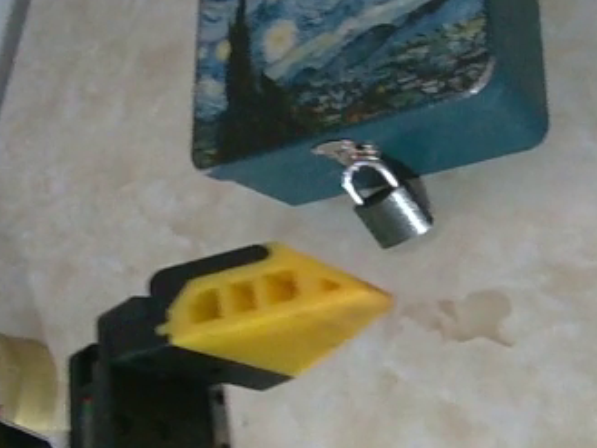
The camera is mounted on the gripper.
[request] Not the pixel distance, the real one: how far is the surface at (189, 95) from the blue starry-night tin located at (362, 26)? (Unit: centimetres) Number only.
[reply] 21.9
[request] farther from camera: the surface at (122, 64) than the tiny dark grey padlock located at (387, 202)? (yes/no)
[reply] Yes
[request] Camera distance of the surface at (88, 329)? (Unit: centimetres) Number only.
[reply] 53.3
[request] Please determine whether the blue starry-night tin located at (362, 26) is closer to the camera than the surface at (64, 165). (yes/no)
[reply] Yes
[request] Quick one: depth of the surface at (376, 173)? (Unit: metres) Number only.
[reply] 0.361
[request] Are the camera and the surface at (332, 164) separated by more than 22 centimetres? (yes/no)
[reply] Yes
